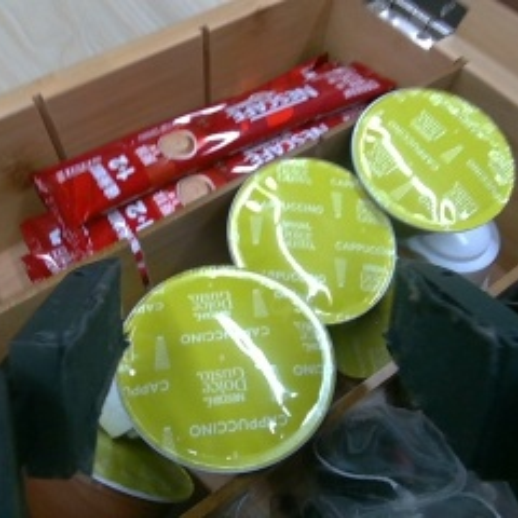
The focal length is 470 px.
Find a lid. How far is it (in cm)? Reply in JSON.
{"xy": [227, 367], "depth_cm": 9.5}
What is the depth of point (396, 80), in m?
0.20
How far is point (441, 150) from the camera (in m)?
0.15
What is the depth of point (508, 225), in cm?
18.5
